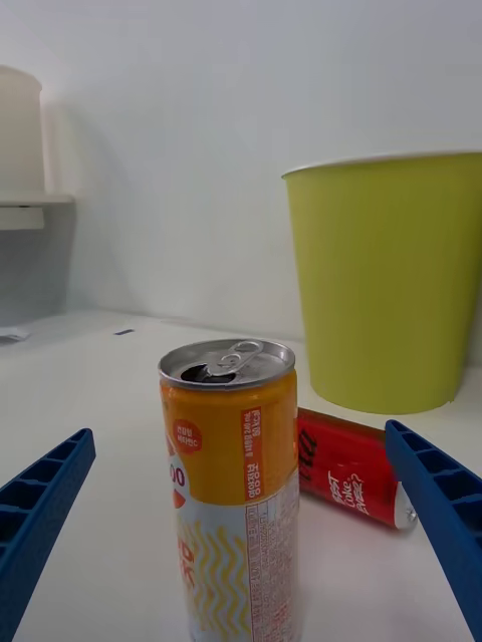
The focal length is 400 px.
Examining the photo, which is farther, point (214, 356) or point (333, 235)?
point (333, 235)

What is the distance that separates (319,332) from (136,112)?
54.4cm

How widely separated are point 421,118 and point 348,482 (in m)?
0.406

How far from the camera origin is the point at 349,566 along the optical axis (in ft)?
0.690

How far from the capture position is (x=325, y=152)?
507mm

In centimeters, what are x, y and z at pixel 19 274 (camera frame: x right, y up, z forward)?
(-58.9, 12.7, 104.6)

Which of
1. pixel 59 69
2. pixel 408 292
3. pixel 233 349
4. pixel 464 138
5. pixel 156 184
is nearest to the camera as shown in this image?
pixel 233 349

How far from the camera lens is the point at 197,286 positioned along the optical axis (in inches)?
27.61

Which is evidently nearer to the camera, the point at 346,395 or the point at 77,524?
the point at 77,524

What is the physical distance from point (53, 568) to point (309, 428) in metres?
0.170

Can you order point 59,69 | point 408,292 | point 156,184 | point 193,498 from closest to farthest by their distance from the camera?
point 193,498 < point 408,292 < point 156,184 < point 59,69

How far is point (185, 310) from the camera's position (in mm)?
733

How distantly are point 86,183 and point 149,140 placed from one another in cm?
20.5

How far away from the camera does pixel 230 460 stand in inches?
5.19

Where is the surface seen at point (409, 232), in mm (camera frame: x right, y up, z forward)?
(136, 72, 315)

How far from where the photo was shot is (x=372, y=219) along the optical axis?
318mm

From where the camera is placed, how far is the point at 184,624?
18.5 centimetres

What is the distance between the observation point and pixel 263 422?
13.2cm

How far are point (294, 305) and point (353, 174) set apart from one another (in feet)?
0.992

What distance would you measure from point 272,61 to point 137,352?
448 mm

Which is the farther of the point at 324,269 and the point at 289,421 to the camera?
the point at 324,269

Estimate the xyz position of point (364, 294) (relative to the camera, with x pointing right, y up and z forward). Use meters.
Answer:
(0.109, 0.024, 0.345)

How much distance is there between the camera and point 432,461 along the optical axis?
12.4cm
